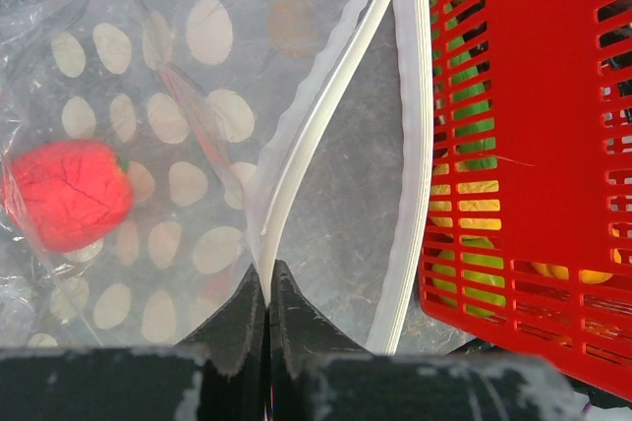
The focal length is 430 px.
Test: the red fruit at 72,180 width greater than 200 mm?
No

